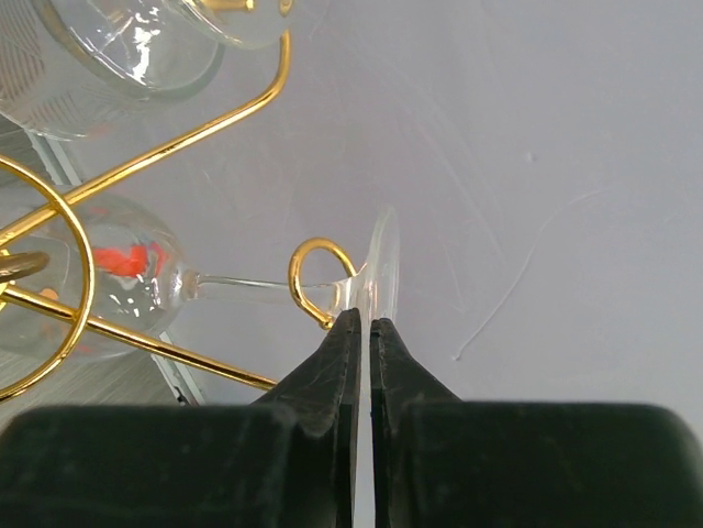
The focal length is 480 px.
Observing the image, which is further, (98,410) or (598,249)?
(598,249)

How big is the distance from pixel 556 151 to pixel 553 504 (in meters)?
0.252

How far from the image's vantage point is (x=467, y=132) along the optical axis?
0.882ft

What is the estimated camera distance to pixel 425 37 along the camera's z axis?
254 mm

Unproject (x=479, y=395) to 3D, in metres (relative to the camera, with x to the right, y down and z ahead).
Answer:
(0.101, 0.103, 0.368)

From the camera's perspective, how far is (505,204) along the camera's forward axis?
0.913 ft

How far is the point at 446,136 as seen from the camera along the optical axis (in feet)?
0.906

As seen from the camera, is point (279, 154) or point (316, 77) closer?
point (316, 77)

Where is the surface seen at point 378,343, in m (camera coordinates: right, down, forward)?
(0.006, 0.019, 0.110)

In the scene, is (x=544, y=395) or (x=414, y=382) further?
(x=544, y=395)

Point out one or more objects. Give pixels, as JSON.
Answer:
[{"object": "wine glass", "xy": [125, 282]}]

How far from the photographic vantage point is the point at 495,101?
25.2cm

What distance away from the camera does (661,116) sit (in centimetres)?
21.7

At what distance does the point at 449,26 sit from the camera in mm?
245

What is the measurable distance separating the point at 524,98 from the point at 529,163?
0.116 feet

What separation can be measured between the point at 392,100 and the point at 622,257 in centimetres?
16.0

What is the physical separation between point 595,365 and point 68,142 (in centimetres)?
45.7

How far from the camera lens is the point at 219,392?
557 mm
